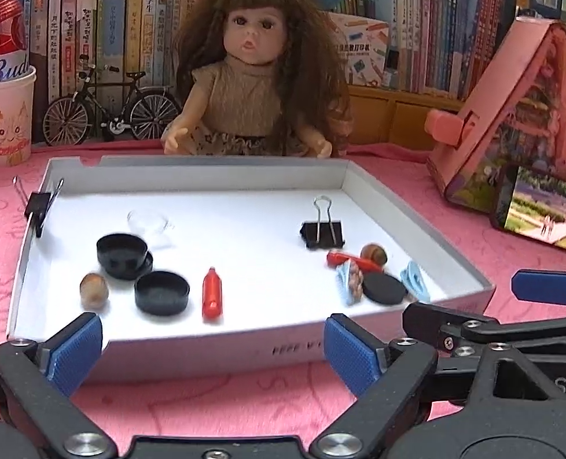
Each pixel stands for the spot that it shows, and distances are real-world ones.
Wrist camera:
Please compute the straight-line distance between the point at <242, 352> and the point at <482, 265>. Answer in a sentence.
Measured point to point, the point at <242, 352> and the point at <482, 265> are 10.8 inches apart.
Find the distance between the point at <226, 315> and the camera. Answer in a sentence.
Judging by eye, the point at <226, 315> is 10.2 inches from the camera.
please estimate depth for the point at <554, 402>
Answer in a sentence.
In camera coordinates, the point at <554, 402> has a depth of 2.6 inches.
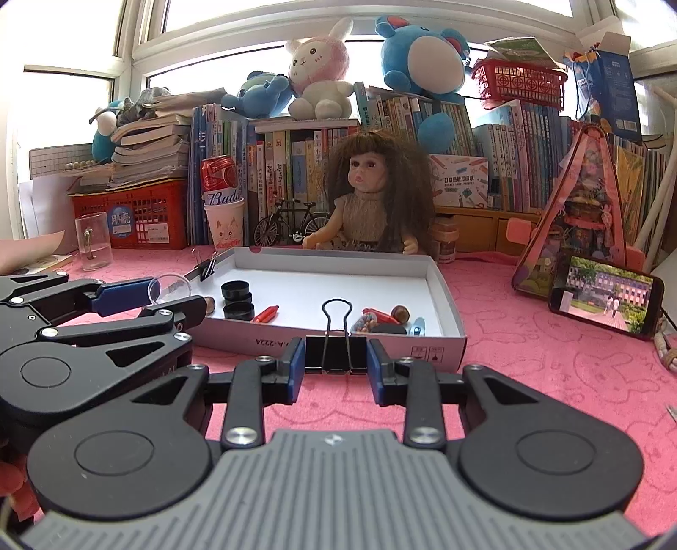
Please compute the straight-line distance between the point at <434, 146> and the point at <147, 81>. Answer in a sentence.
Measured point to point, the point at <434, 146> and the point at <147, 81> are 35.8 inches apart.
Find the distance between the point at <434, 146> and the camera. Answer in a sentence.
Judging by eye, the point at <434, 146> is 21.0 inches from the camera.
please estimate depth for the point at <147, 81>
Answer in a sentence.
In camera coordinates, the point at <147, 81> has a depth of 29.8 inches.
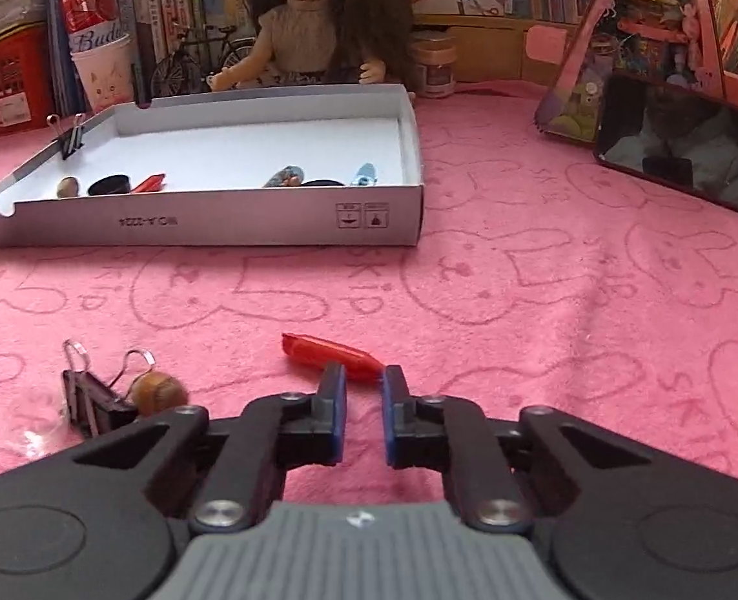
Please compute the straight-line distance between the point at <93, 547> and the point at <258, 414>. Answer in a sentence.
Measured point to point, the point at <93, 547> and the point at <258, 414> are 1.9 inches apart.
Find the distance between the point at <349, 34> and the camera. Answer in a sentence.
Judging by eye, the point at <349, 34> is 16.7 inches from the camera.
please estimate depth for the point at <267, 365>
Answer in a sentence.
In camera coordinates, the point at <267, 365> has a depth of 7.5 inches.
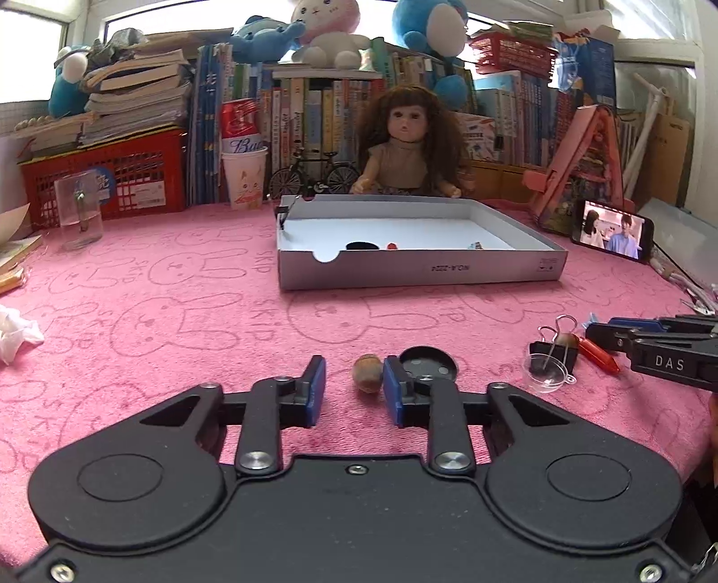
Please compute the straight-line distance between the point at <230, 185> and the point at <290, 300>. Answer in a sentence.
Measured point to point, the point at <230, 185> and the point at <290, 300> are 13.2 inches apart.
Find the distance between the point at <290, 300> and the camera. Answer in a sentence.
Judging by eye, the point at <290, 300> is 10.2 inches from the camera.
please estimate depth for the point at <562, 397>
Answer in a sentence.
In camera coordinates, the point at <562, 397> has a depth of 6.7 inches.
